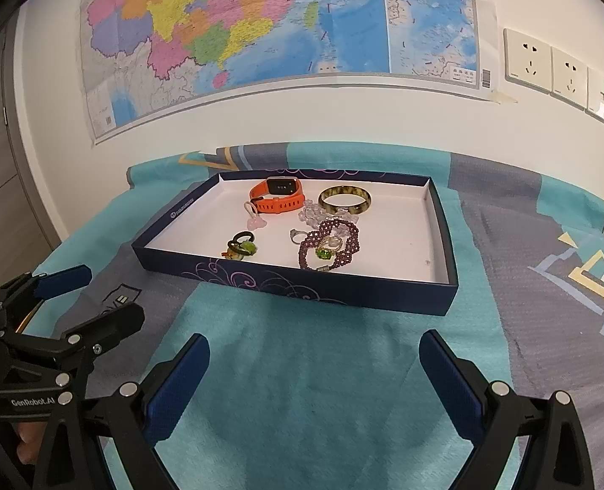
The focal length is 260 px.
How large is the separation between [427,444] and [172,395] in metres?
0.125

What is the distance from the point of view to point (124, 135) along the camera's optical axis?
1.640 ft

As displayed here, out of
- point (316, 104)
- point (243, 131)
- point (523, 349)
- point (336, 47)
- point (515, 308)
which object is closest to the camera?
point (523, 349)

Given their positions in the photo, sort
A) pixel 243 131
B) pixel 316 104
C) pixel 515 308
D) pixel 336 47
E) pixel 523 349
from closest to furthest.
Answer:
pixel 523 349 < pixel 515 308 < pixel 336 47 < pixel 316 104 < pixel 243 131

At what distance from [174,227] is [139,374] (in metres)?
0.184

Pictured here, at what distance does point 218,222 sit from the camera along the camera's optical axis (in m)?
0.300

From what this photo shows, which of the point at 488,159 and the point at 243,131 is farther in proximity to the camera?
the point at 243,131

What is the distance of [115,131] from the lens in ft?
1.640

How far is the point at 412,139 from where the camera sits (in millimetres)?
343

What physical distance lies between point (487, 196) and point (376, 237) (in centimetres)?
23.6

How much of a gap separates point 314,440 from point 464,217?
269 mm

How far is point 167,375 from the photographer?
0.073m

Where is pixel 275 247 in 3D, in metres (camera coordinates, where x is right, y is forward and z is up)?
(-0.025, 0.247, -0.002)

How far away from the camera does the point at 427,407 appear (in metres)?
0.112

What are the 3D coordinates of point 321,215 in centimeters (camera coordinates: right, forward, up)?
(2.1, 27.9, 3.2)

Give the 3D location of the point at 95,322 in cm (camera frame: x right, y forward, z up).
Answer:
(-10.5, 9.5, -3.6)

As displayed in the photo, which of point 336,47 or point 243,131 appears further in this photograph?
point 243,131

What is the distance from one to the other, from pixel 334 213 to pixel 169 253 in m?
0.173

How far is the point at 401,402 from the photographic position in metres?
0.119

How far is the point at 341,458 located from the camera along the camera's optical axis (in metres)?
0.098

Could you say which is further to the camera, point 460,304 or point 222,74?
point 222,74

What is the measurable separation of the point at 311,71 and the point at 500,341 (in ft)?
1.327

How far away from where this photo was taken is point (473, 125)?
0.963ft
